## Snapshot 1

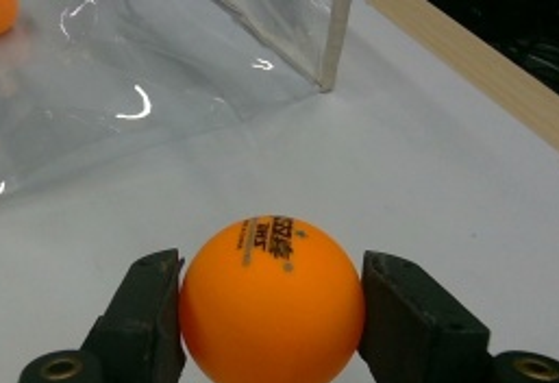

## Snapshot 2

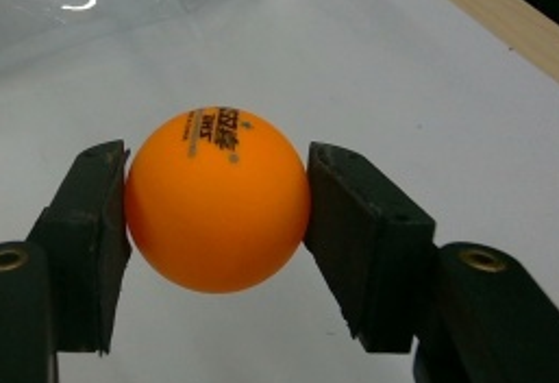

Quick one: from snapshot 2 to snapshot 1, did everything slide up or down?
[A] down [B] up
A
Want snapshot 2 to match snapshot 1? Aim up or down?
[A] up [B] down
A
